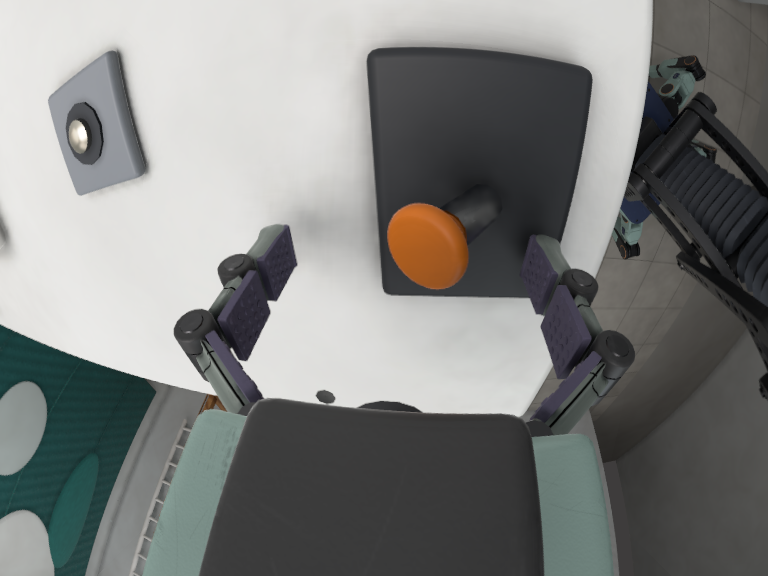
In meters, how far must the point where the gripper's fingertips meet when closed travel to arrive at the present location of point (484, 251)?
0.036

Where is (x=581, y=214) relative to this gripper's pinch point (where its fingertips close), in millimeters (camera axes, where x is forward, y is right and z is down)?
(0, 91, -20)

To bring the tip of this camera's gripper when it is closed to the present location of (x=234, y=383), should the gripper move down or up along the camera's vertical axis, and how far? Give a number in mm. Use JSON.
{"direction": "down", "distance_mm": 43}

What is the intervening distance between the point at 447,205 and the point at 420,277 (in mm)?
26

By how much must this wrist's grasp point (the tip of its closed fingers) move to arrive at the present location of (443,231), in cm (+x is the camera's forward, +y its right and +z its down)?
(-5.5, 0.5, 0.3)

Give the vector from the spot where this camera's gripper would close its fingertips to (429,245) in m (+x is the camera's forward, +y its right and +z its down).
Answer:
(-0.049, 0.002, 0.006)

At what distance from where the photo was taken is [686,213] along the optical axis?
1.151 feet

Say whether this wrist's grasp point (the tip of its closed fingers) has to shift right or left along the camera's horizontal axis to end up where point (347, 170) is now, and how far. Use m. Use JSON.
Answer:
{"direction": "left", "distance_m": 0.028}

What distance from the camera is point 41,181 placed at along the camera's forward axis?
143mm

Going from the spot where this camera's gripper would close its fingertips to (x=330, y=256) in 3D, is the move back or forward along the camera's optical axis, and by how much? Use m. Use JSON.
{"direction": "forward", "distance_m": 0.034}

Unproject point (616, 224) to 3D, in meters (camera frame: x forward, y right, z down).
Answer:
(0.870, 0.798, -0.218)

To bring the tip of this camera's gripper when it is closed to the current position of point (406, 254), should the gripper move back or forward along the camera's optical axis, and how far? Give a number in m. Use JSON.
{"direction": "back", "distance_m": 0.041}

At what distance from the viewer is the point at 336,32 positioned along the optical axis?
3.86 inches

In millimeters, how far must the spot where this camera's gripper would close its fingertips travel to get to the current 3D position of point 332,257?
52

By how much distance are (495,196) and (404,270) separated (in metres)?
0.046

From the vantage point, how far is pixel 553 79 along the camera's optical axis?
0.291 feet

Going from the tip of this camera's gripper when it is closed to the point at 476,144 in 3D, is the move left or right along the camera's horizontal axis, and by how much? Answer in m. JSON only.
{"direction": "right", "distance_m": 0.025}

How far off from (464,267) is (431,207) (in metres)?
0.019

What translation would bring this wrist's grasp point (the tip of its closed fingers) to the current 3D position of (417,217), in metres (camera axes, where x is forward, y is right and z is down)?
(-0.052, -0.002, -0.002)

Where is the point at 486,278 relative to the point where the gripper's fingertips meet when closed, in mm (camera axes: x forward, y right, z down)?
(14, 40, 13)
